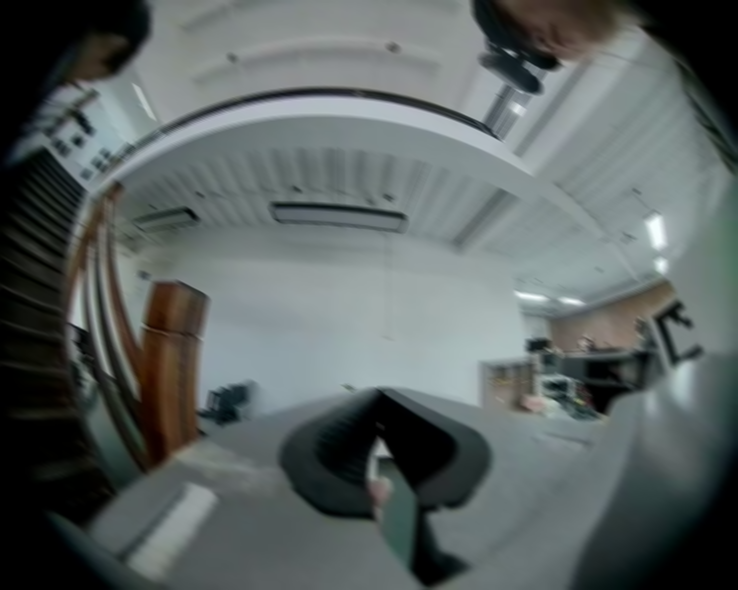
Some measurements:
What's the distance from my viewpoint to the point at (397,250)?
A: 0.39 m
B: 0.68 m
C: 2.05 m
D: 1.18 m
C: 2.05 m
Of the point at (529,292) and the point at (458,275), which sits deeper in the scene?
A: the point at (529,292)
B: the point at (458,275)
A: the point at (529,292)
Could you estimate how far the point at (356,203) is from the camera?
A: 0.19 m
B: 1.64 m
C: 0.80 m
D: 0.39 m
B: 1.64 m
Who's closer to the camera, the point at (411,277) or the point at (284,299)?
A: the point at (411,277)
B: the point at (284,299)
B: the point at (284,299)
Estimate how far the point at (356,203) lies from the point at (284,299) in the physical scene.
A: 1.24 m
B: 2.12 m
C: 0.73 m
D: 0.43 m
A: 1.24 m
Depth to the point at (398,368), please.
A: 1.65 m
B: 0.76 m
A: 1.65 m
